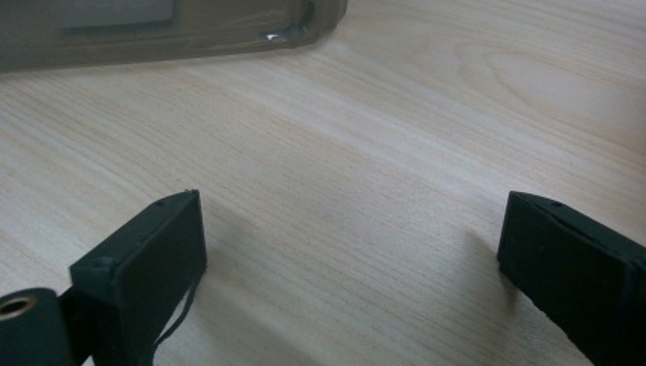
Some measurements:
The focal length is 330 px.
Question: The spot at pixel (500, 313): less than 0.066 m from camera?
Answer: Nope

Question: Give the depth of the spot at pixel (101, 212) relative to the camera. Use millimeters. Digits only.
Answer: 106

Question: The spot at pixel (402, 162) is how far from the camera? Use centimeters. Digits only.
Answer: 11

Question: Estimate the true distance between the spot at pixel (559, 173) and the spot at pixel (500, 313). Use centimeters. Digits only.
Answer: 6

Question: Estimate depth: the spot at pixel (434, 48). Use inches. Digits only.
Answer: 6

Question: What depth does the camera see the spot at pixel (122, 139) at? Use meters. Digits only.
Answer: 0.12

